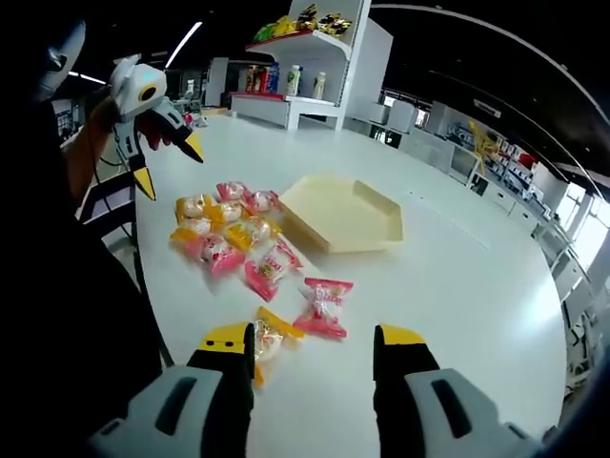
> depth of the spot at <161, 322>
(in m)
The camera is separated from the spot at <161, 322> by 0.144 m.
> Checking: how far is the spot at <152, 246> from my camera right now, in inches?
Along the camera's viewing axis, the spot at <152, 246> is 8.4 in out.
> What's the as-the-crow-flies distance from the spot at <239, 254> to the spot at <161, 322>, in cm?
Between the spot at <239, 254> and the spot at <161, 322>, the distance is 12.3 cm.
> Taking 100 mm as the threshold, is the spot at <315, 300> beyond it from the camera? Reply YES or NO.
YES.
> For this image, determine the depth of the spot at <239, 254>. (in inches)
The distance between the lens and the spot at <239, 254> is 8.7 in.
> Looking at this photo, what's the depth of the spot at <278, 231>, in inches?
In this image, the depth of the spot at <278, 231> is roughly 10.7 in.
